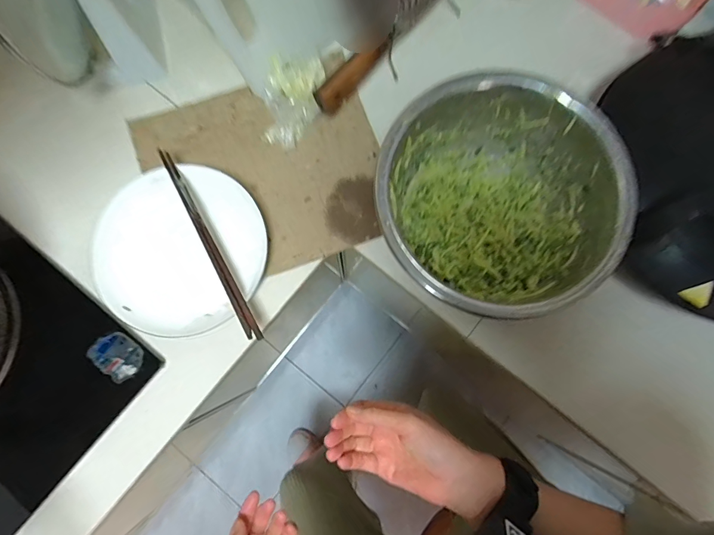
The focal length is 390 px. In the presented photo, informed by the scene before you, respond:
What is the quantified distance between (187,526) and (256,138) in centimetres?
116.0

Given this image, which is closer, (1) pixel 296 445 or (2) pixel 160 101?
(2) pixel 160 101

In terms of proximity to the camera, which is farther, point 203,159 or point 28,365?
point 28,365

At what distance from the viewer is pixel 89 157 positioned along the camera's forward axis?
19.61 inches

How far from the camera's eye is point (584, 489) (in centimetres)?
104.6

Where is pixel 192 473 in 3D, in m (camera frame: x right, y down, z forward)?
(-0.478, 0.599, 1.127)

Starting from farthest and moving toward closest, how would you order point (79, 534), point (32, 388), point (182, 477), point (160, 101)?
point (182, 477) → point (32, 388) → point (160, 101) → point (79, 534)

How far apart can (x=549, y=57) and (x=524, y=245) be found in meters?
0.459

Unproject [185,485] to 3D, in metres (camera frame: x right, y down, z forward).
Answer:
(-0.499, 0.634, 1.125)

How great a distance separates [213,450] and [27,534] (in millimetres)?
774

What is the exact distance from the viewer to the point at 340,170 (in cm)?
49.9

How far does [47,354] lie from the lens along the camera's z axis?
2.577ft

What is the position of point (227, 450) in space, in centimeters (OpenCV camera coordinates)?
(-38.6, 54.7, 115.6)

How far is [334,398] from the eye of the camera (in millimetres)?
1171

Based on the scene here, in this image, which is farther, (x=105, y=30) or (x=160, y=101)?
(x=160, y=101)

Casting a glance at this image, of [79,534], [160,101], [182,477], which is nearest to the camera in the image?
[79,534]

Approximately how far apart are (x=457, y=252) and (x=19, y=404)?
872 mm

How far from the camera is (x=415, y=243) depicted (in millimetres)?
454

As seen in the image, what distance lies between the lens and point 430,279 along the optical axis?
373 millimetres

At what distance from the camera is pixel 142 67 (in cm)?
49.7

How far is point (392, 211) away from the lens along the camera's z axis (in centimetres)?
39.1

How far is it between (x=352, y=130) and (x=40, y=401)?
2.670ft

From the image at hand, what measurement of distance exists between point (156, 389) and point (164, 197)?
0.735 feet
